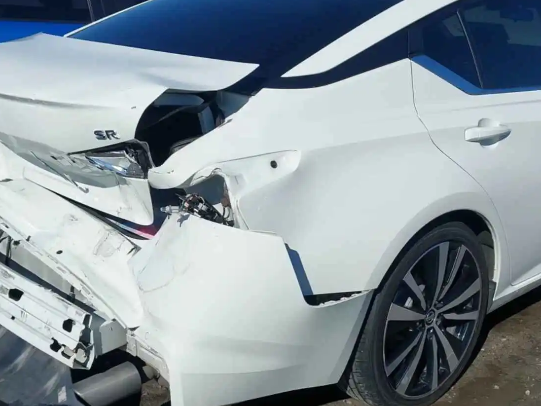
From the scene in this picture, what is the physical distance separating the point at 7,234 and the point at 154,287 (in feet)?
2.74

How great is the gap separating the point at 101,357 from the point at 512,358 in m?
1.88

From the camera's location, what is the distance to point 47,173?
279cm

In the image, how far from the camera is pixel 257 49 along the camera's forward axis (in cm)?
261

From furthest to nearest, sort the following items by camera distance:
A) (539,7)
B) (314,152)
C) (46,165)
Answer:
(539,7), (46,165), (314,152)

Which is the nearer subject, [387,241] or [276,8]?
[387,241]

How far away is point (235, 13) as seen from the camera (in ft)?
9.91

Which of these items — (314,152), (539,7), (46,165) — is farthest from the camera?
(539,7)

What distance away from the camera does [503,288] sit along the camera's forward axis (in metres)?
3.13

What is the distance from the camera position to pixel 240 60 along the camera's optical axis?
100 inches

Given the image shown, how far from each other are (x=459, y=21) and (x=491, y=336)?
1.57 meters

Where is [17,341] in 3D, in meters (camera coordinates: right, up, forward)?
(-0.96, -0.53, 2.89)

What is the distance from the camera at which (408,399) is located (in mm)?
2799

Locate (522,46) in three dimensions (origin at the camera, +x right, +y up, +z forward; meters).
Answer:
(1.14, 0.71, 3.21)

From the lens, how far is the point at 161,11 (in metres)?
3.31

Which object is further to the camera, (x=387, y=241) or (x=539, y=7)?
(x=539, y=7)

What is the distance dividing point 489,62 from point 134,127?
161cm

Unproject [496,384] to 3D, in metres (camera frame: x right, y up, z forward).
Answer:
(0.99, -0.80, 3.11)

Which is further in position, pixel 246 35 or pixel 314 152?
pixel 246 35

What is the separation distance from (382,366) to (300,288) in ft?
2.01

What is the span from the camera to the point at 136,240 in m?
2.47

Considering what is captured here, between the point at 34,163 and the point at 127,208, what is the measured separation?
0.60 m

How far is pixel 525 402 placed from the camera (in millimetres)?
2978
